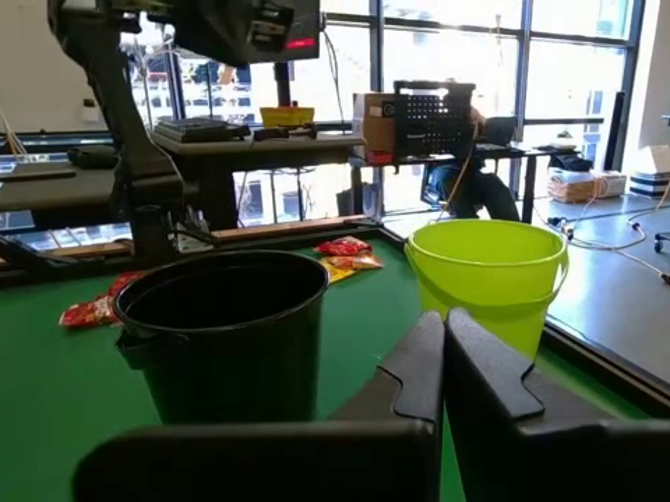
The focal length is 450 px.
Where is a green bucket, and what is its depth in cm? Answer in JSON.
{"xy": [455, 246], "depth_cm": 49.0}
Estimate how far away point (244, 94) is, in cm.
288.7
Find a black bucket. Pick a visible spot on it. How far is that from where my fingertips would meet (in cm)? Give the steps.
Where the fingertips would meet: at (445, 327), depth ≈ 10.9 cm
Black bucket: at (219, 314), depth ≈ 39.8 cm
Forward = object depth - fingertip depth = 39.8 - 10.9 = 28.9 cm
Right of the fingertips ≈ -17.1 cm
Down from the fingertips ≈ 3.8 cm
Total distance = √(forward² + right² + down²) = √(28.9² + (-17.1)² + 3.8²) = 33.8 cm
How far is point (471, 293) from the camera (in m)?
0.368
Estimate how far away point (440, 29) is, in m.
3.562
